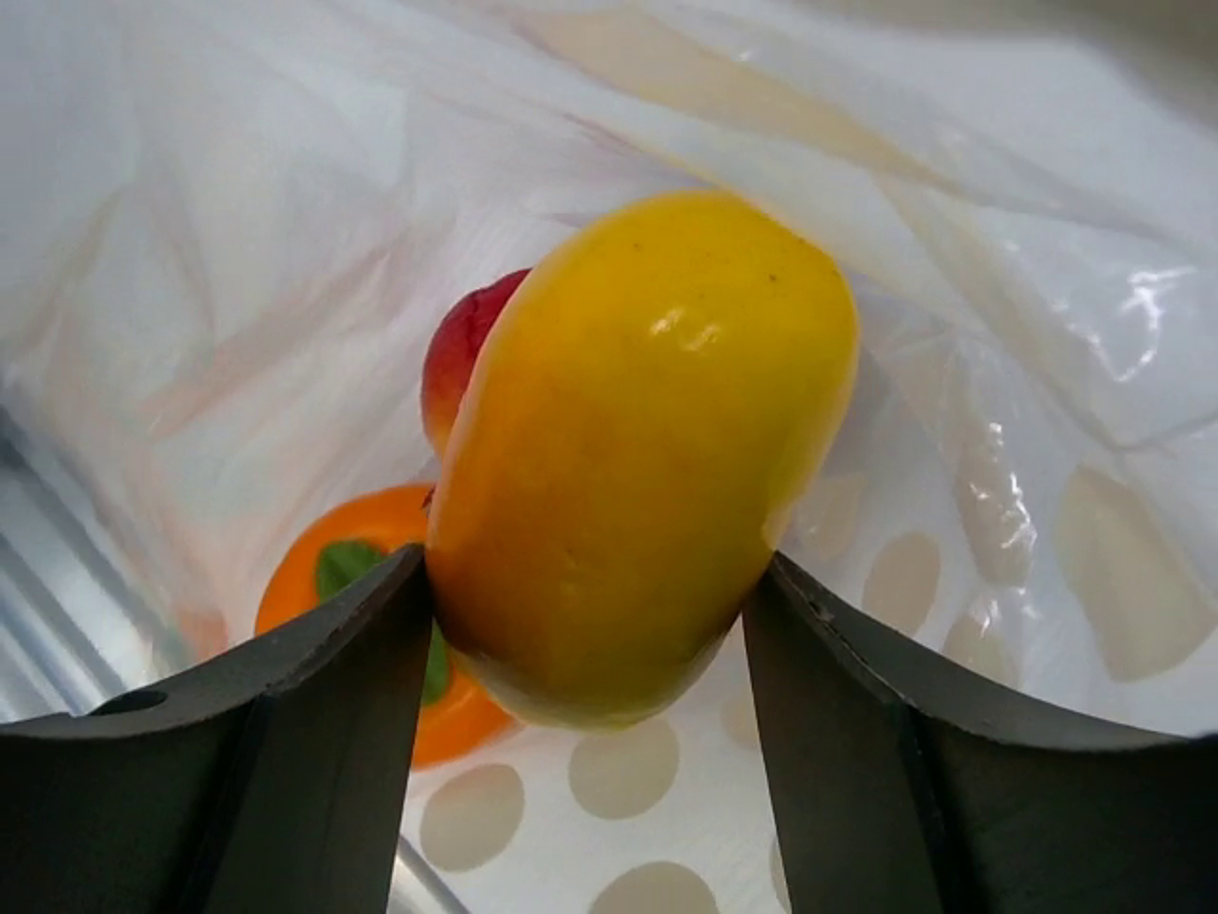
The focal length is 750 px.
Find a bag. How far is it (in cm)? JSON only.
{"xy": [255, 191], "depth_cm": 27.4}
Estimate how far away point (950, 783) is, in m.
0.06
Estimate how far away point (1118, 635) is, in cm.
20.3
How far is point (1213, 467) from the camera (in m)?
0.20
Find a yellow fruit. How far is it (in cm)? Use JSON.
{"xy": [653, 408], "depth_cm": 9.4}
